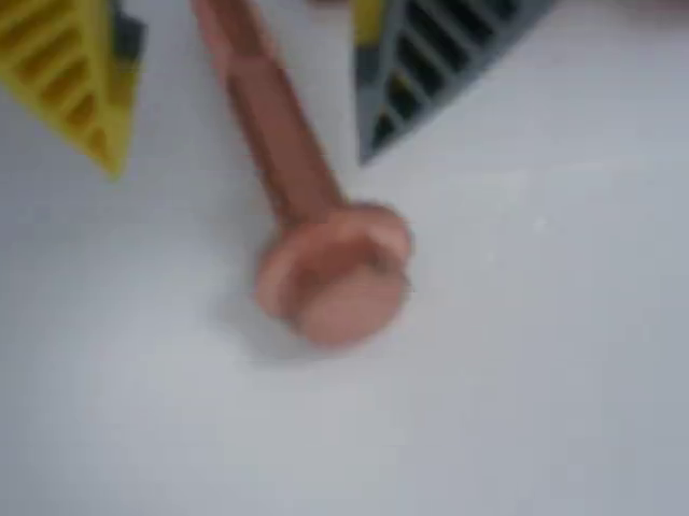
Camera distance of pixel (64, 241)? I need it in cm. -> 14.2
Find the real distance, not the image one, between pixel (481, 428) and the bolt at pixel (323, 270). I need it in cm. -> 11.5
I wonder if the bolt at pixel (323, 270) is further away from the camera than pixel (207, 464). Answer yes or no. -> No.
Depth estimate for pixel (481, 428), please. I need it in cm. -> 19.2
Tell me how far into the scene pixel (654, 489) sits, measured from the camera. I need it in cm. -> 21.9
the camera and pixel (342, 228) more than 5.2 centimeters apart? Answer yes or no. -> Yes.
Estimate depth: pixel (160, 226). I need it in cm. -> 14.6
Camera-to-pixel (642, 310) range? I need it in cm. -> 18.9
